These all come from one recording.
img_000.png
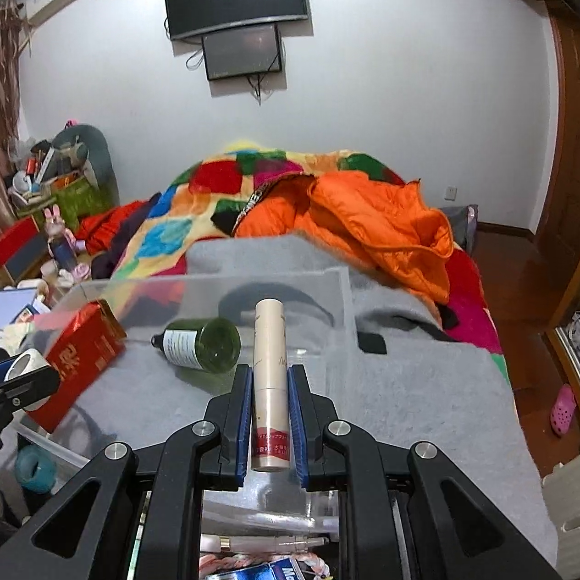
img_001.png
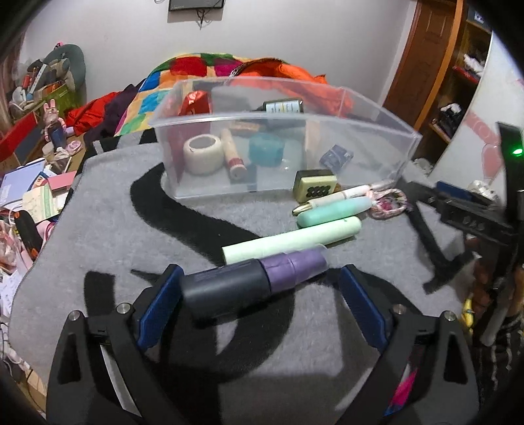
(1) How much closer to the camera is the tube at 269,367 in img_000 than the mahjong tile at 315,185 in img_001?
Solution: 49 mm.
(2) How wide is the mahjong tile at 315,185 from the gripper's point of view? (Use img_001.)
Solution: 26 mm.
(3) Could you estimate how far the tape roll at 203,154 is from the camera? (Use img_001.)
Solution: 137 mm.
